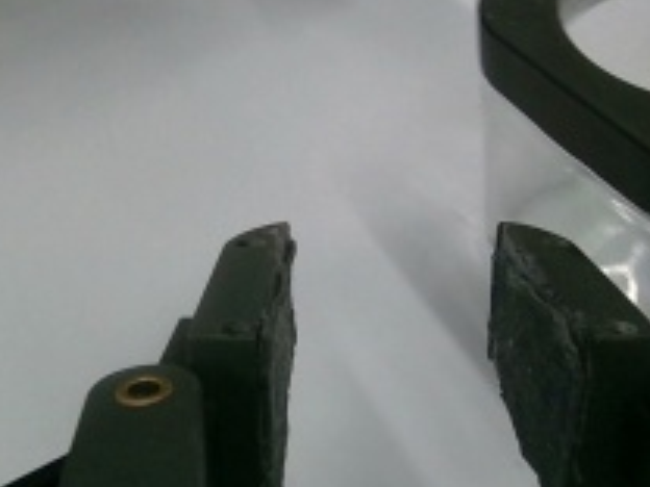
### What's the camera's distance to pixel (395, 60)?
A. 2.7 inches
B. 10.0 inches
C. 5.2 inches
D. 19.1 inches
B.

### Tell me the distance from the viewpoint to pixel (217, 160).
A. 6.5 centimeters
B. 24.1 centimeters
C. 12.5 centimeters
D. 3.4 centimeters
B.

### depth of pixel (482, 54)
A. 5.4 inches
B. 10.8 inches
A.

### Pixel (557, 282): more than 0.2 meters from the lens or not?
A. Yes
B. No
B.

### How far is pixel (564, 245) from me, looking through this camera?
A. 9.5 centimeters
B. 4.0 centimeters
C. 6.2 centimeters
A.

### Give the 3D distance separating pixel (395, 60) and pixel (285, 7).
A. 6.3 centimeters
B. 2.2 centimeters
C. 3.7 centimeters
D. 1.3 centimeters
A.

